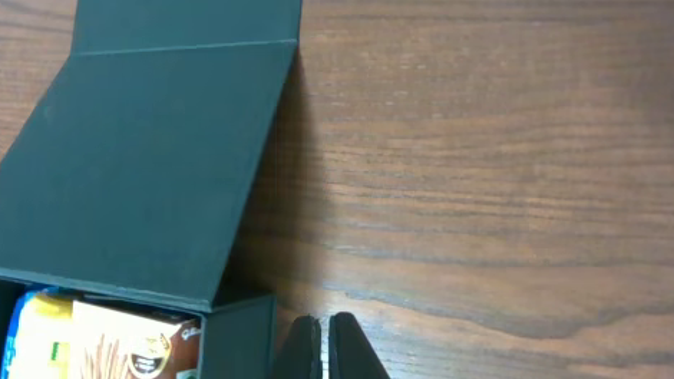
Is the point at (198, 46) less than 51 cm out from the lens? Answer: yes
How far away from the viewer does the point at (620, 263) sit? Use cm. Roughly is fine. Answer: Roughly 25 cm from the viewpoint.
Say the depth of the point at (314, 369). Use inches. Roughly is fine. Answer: 3 in.
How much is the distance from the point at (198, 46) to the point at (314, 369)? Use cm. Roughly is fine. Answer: approx 31 cm
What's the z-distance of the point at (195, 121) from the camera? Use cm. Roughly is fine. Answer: 29 cm or so.
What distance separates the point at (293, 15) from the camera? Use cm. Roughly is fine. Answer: Roughly 31 cm from the viewpoint.
